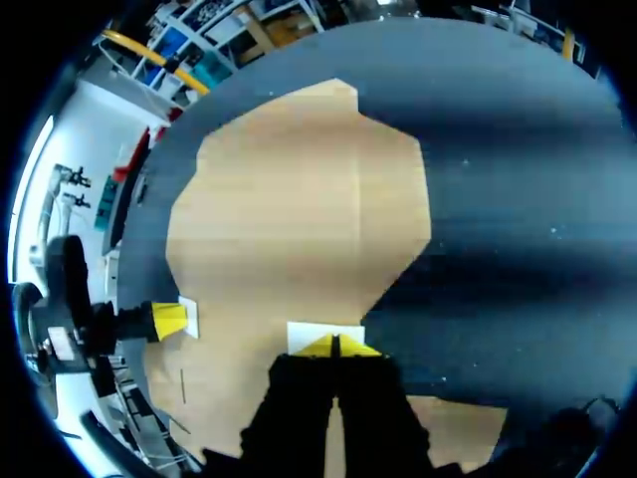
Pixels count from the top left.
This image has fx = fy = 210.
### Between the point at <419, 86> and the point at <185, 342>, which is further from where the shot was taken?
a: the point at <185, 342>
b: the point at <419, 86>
a

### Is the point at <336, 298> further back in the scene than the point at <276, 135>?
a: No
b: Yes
a

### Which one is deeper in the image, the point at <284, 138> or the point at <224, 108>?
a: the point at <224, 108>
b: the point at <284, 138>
a

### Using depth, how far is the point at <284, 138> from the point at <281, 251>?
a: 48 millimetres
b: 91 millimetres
b

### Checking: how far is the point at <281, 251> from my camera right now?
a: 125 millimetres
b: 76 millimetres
a

